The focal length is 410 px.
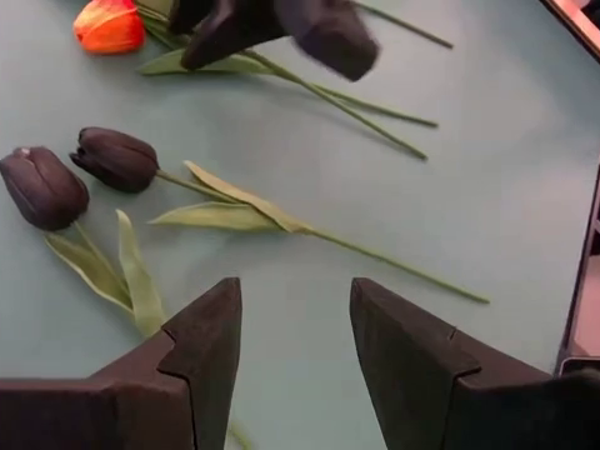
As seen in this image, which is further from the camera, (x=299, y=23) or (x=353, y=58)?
(x=353, y=58)

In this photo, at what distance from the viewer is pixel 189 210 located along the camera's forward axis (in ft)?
0.755

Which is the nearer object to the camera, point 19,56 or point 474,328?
point 19,56

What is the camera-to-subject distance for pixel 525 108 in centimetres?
47.8

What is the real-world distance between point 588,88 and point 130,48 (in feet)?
1.870

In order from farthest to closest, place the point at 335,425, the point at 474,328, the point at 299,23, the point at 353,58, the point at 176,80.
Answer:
the point at 474,328
the point at 176,80
the point at 335,425
the point at 353,58
the point at 299,23

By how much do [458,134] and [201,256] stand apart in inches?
11.34

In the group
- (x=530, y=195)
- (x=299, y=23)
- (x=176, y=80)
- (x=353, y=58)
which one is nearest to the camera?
(x=299, y=23)

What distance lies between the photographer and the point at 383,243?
1.050 feet

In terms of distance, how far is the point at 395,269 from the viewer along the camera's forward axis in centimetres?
31.8

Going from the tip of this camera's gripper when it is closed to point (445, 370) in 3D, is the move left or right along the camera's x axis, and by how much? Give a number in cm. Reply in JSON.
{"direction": "right", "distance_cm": 2.2}

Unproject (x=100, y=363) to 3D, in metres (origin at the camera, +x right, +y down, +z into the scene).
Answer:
(-0.104, 0.072, 0.201)

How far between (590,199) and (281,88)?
1.266 ft

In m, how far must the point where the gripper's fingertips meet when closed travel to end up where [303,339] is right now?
0.161

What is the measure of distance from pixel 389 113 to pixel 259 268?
7.80 inches

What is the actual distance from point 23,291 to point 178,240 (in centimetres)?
8.6

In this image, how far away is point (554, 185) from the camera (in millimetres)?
458

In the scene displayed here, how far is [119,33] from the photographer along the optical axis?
0.817 feet

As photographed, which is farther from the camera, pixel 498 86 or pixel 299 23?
pixel 498 86

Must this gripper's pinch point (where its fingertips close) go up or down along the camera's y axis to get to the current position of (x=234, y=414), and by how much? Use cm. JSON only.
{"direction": "down", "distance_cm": 8.8}

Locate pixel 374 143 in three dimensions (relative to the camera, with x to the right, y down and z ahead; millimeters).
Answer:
(62, -69, 351)

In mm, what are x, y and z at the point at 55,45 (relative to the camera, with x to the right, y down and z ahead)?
(-156, -115, 245)

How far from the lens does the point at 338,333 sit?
0.276 meters

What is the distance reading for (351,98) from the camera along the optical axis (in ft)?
1.164

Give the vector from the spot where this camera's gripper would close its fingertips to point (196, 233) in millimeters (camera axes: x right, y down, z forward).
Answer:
(-65, -15, 140)

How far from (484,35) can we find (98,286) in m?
0.494

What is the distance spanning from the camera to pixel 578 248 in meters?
0.442
